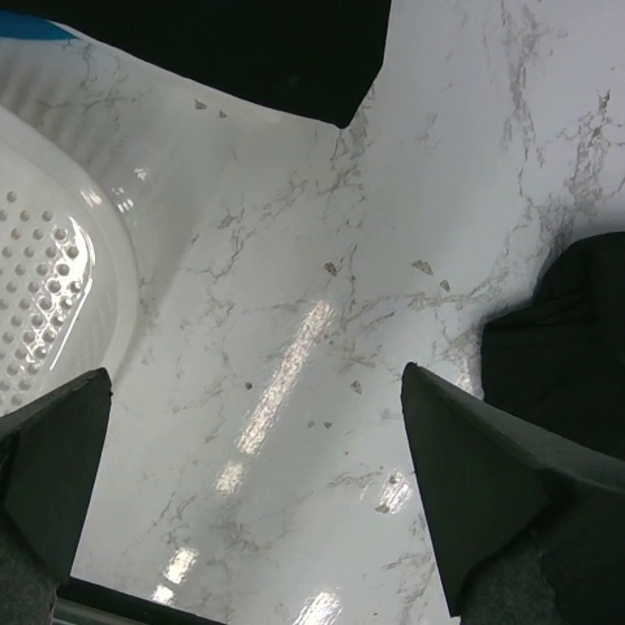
What lateral correction lines the TCP up with the black fabric at x=300, y=57? -> 2 centimeters to the right.
Teleop check — nudging the hand 30 centimeters forward, would it still be short of the black fabric at x=300, y=57? Yes or no? -> No.
Lateral shift needed to align the end effector with the dark fabric at x=574, y=363? -> 21 centimeters to the right.
how far do I still have to push forward to be even with the dark fabric at x=574, y=363 -> 10 centimeters.
